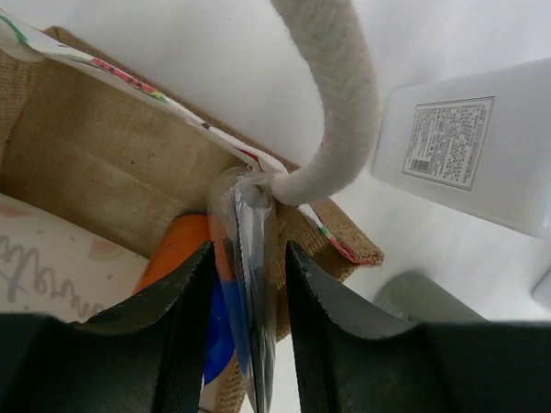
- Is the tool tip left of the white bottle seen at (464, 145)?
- yep
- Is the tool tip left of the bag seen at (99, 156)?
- nope
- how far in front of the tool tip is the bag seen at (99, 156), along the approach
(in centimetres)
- Looks like 11 centimetres.
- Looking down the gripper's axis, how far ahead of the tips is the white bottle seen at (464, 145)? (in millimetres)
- Around 61 millimetres to go.
